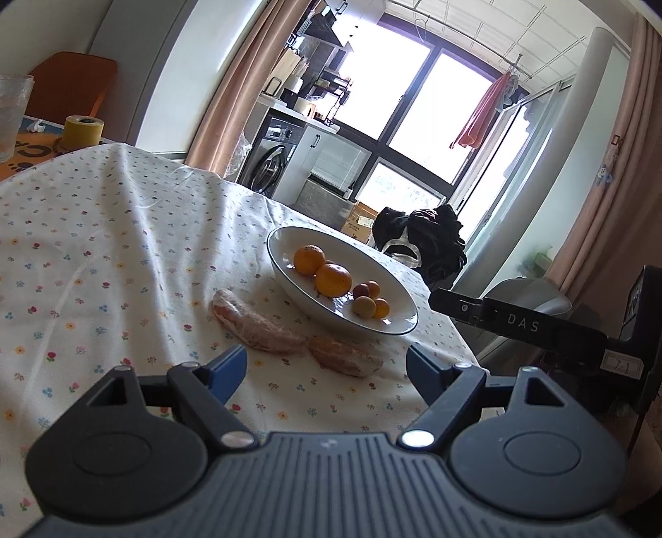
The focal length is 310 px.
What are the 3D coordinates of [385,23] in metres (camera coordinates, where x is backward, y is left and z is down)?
(-2.201, -0.563, -2.450)

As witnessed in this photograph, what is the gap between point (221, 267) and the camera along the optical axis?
0.319 metres

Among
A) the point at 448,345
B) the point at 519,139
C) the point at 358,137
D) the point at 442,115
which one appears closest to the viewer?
the point at 448,345

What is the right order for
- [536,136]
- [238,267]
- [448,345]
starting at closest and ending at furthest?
[238,267]
[448,345]
[536,136]

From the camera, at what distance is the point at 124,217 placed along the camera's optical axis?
0.284 meters

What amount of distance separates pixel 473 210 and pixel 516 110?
938 millimetres

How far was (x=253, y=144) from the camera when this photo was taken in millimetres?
1596

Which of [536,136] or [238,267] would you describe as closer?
[238,267]

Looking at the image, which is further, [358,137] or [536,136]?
[358,137]

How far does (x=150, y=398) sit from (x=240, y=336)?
163mm

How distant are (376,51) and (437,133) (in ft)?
3.409

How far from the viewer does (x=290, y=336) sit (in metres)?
0.257

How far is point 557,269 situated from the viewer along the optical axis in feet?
3.459

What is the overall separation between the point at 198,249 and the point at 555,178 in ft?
4.693

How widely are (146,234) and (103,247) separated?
51 millimetres

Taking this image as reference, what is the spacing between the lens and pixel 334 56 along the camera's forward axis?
2.493 metres

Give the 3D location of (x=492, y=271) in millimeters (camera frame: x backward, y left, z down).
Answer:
(-1292, -768, -19)

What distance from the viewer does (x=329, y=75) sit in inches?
99.10

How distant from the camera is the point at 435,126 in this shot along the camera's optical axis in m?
2.478

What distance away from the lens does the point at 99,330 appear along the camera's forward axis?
0.176m

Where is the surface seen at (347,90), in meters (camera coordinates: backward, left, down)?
(-2.507, -0.190, -1.740)

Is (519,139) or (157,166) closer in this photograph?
(157,166)

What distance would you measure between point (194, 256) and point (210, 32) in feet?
3.246
